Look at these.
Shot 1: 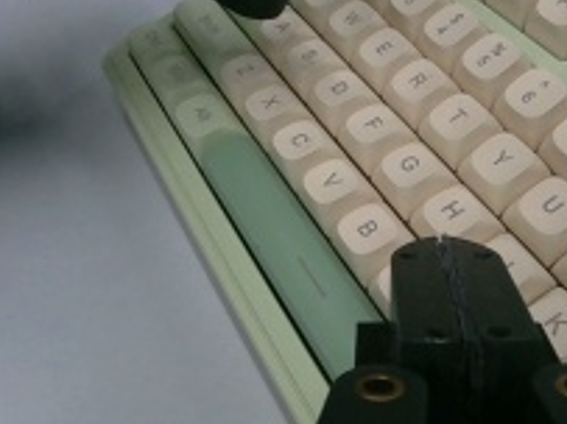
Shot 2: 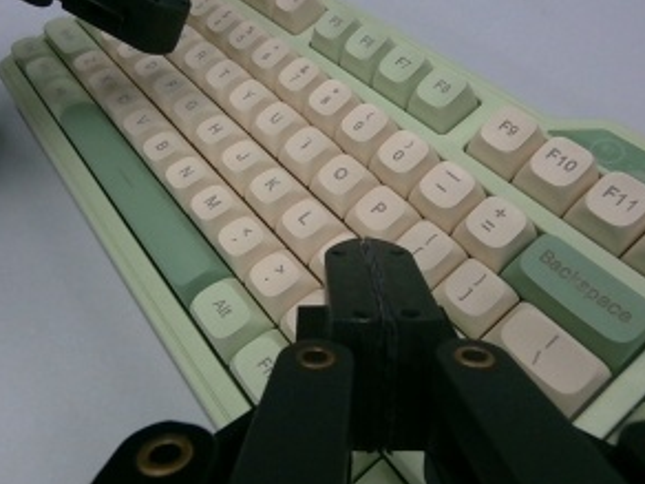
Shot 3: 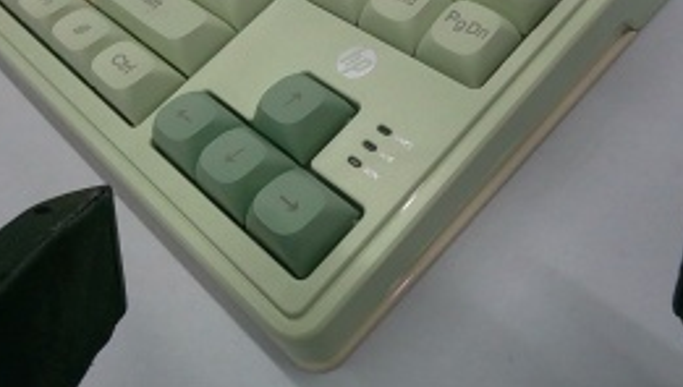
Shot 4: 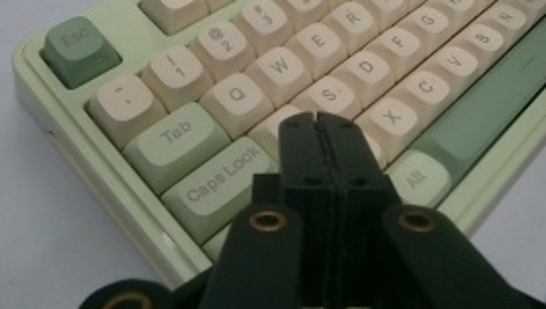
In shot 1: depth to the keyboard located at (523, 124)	0.151 m
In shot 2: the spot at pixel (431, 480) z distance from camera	0.073 m
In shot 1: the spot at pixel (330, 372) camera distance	0.137 m
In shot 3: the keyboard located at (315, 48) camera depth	0.143 m
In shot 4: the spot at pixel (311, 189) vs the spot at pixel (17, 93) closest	the spot at pixel (311, 189)
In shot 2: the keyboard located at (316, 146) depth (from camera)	0.167 m
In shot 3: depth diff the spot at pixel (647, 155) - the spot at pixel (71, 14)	-0.025 m
